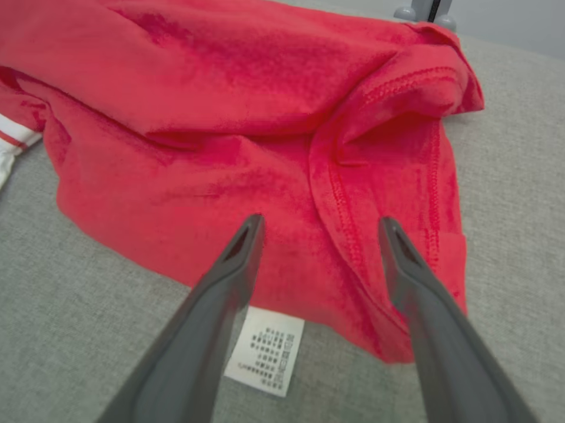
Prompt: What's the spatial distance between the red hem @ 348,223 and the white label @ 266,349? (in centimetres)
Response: Roughly 6.4 centimetres.

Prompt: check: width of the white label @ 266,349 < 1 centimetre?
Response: No.

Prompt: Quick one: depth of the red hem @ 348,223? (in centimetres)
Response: 13.5 centimetres or so.

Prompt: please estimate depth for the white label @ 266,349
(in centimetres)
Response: Looks like 11.7 centimetres.

